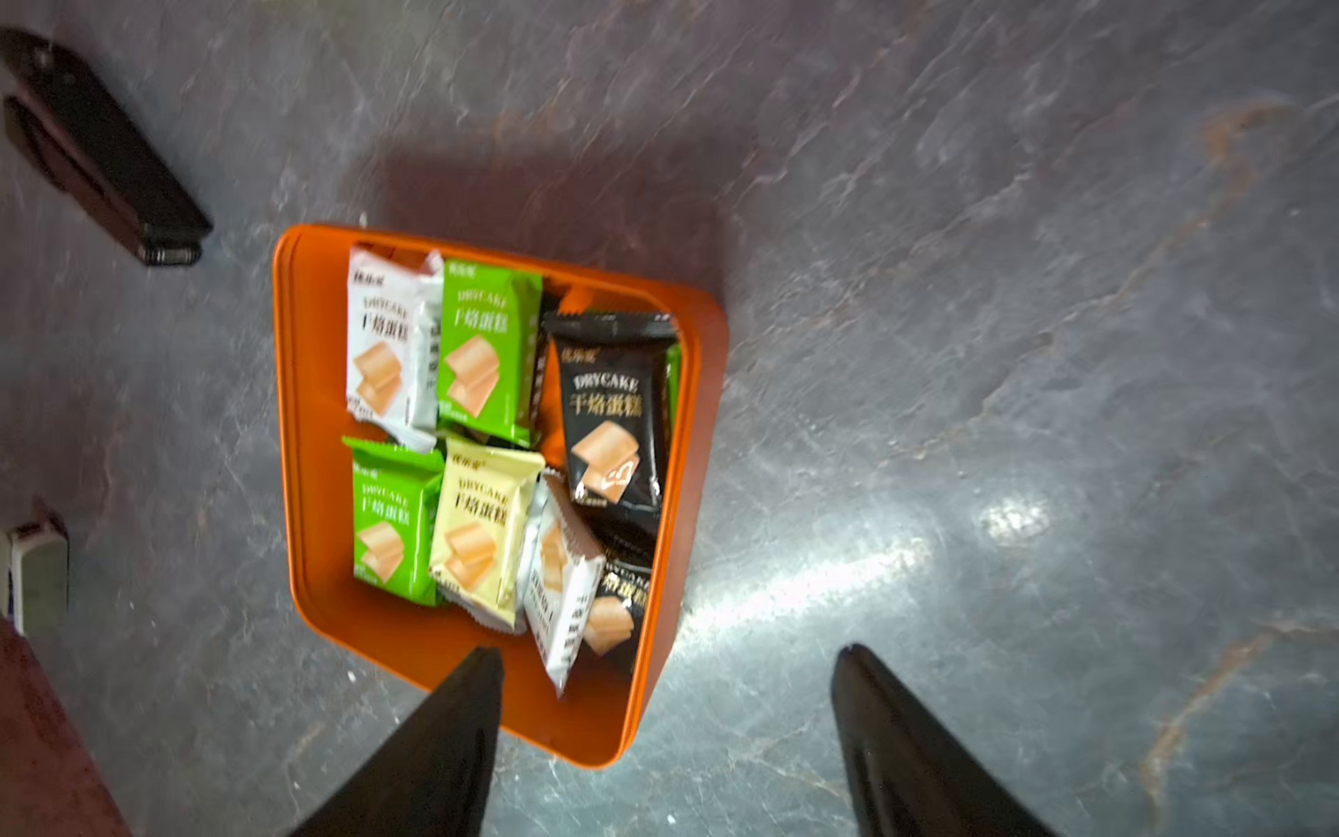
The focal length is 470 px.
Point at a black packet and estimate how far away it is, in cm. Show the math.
Location: (611, 344)
Edge pixels: (610, 312), (610, 539)
Apparent span = 539 − 312 = 227 px
True span ≈ 9.4 cm
Depth = focal length × true span / apparent span = 470 × 9.4 / 227 = 19.5 cm
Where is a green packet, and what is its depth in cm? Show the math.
Location: (397, 478)
Edge pixels: (388, 591), (393, 446)
Apparent span = √((393 − 388)² + (591 − 446)²) = 145 px
True span ≈ 7.4 cm
Depth = focal length × true span / apparent span = 470 × 7.4 / 145 = 24.0 cm
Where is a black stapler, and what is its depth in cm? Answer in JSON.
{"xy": [123, 172], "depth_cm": 27.1}
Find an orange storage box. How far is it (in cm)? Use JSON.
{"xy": [415, 640], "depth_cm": 23.9}
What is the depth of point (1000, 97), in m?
0.156
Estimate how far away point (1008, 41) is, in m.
0.152
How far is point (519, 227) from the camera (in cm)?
22.1
